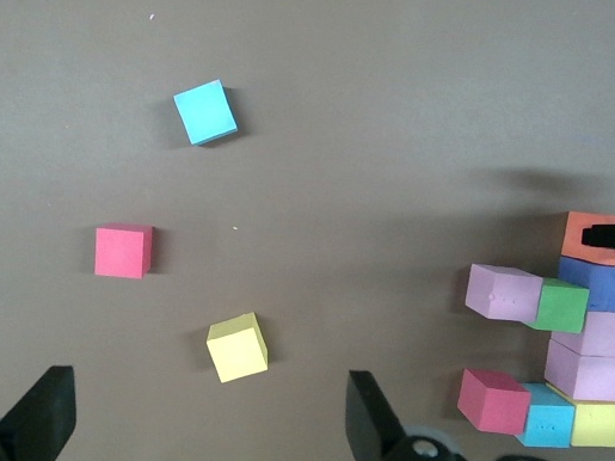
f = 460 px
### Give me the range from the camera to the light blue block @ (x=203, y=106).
About 55.1 centimetres

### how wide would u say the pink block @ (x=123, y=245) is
About 6.8 centimetres

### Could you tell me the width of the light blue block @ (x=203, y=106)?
About 5.5 centimetres

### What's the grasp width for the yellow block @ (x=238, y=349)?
About 6.8 centimetres

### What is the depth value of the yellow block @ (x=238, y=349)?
About 58.5 centimetres

